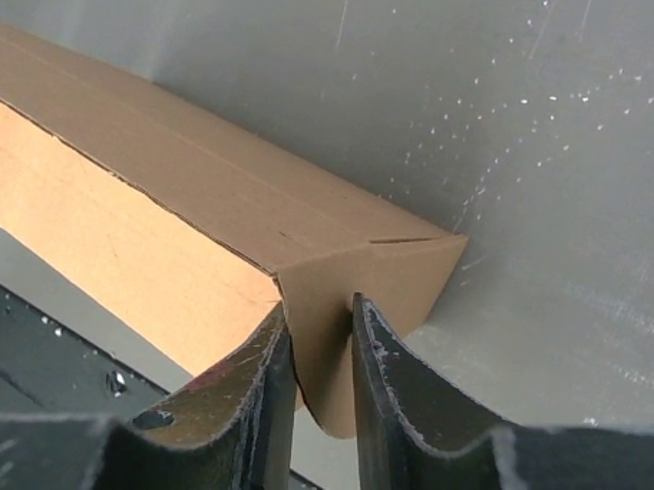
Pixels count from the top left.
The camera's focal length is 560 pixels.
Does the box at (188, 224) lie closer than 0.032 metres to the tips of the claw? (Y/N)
N.

